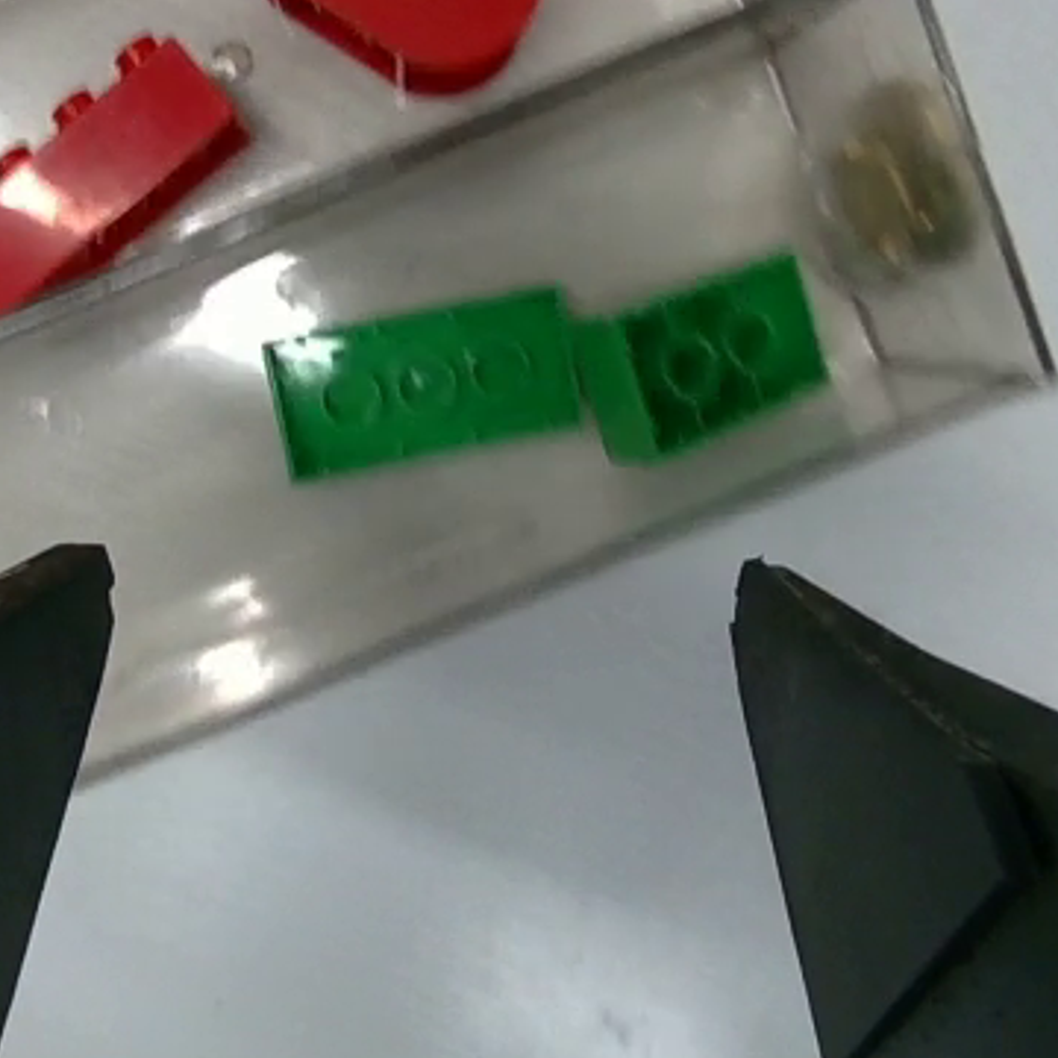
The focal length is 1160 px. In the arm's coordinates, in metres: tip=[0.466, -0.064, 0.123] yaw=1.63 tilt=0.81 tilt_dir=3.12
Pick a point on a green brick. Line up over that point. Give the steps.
Green brick: at (471, 371)
Where the gripper would land: (395, 490)
Error right in the image ~ 0.016 m
Error up in the image ~ 0.027 m
Image right, in the arm's axes = (cos(yaw), sin(yaw)) = (cos(1.63), sin(1.63)) = (-0.059, 0.998)
Image up, in the arm's axes = (-sin(yaw), cos(yaw)) = (-0.998, -0.059)
Move = error right * image right + error up * image up = 0.016 * (-0.059, 0.998) + 0.027 * (-0.998, -0.059) = (-0.028, 0.014) m
Goal = tip + move = (0.466, -0.064) + (-0.028, 0.014) = (0.438, -0.050) m
Length of the move = sqrt((-0.028)**2 + 0.014**2) = 0.031 m
Lined up before moving (within 0.02 m)? 0.031 >= 0.02, so no
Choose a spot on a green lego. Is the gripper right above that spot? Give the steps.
Green lego: at (706, 357)
Where the gripper would land: (395, 490)
Error right in the image ~ 0.063 m
Error up in the image ~ 0.030 m
Image right, in the arm's axes = (cos(yaw), sin(yaw)) = (cos(1.63), sin(1.63)) = (-0.059, 0.998)
Image up, in the arm's axes = (-sin(yaw), cos(yaw)) = (-0.998, -0.059)
Move = error right * image right + error up * image up = 0.063 * (-0.059, 0.998) + 0.030 * (-0.998, -0.059) = (-0.034, 0.061) m
Goal = tip + move = (0.466, -0.064) + (-0.034, 0.061) = (0.432, -0.003) m
Length of the move = sqrt((-0.034)**2 + 0.061**2) = 0.070 m
Lined up (within 0.02 m)? 0.070 >= 0.02, so no
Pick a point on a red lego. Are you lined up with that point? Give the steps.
Red lego: at (130, 148)
Where the gripper would land: (395, 490)
Error right in the image ~ -0.050 m
Error up in the image ~ 0.068 m
Image right, in the arm's axes = (cos(yaw), sin(yaw)) = (cos(1.63), sin(1.63)) = (-0.059, 0.998)
Image up, in the arm's axes = (-sin(yaw), cos(yaw)) = (-0.998, -0.059)
Move = error right * image right + error up * image up = -0.050 * (-0.059, 0.998) + 0.068 * (-0.998, -0.059) = (-0.065, -0.054) m
Goal = tip + move = (0.466, -0.064) + (-0.065, -0.054) = (0.401, -0.118) m
Length of the move = sqrt((-0.065)**2 + (-0.054)**2) = 0.085 m
Lined up (within 0.02 m)? 0.085 >= 0.02, so no
